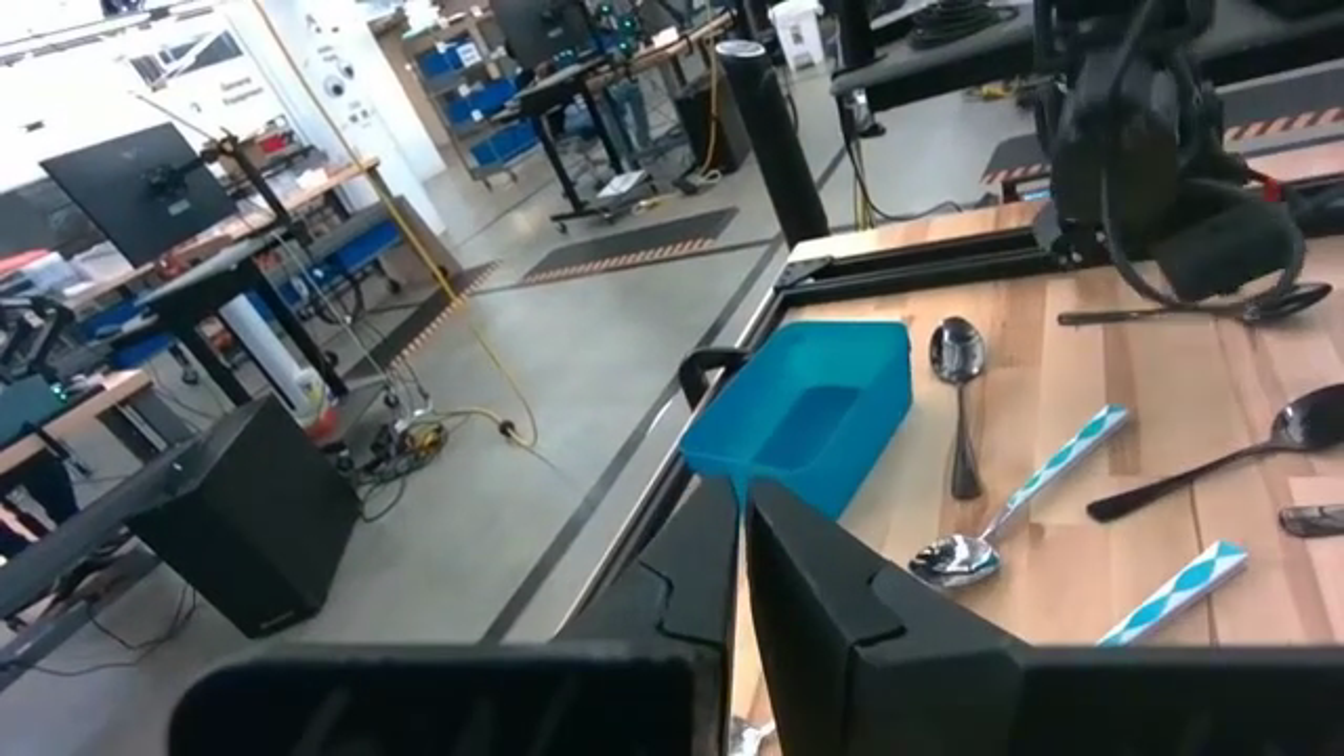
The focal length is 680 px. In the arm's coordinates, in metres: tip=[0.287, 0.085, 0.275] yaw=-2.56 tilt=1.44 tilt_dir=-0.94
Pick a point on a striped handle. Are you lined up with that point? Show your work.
Striped handle: at (1221, 563)
Spot straight below the gripper: below the picture
Error right in the picture ≈ 0.189 m
Error up in the picture ≈ 0.177 m
Picture right, in the arm's axes = (cos(yaw), sin(yaw)) = (cos(-2.56), sin(-2.56)) = (-0.836, -0.549)
Picture up, in the arm's axes = (-sin(yaw), cos(yaw)) = (0.549, -0.836)
Move = error right × picture right + error up × picture up = 0.189 × (-0.836, -0.549) + 0.177 × (0.549, -0.836) = (-0.061, -0.252) m
New position = tip + move = (0.287, 0.085) + (-0.061, -0.252) = (0.226, -0.167) m
Distance to move = √((-0.061)² + (-0.252)²) = 0.259 m
Lined up (within 0.02 m)? 0.259 ≥ 0.02, so no
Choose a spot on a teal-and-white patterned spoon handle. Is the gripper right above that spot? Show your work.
Teal-and-white patterned spoon handle: at (1103, 423)
Spot straight below the gripper: below the picture
Error right in the picture ≈ 0.199 m
Error up in the picture ≈ 0.304 m
Picture right, in the arm's axes = (cos(yaw), sin(yaw)) = (cos(-2.56), sin(-2.56)) = (-0.836, -0.549)
Picture up, in the arm's axes = (-sin(yaw), cos(yaw)) = (0.549, -0.836)
Move = error right × picture right + error up × picture up = 0.199 × (-0.836, -0.549) + 0.304 × (0.549, -0.836) = (0.001, -0.363) m
New position = tip + move = (0.287, 0.085) + (0.001, -0.363) = (0.288, -0.278) m
Distance to move = √(0.001² + (-0.363)²) = 0.363 m
Lined up (within 0.02 m)? 0.363 ≥ 0.02, so no
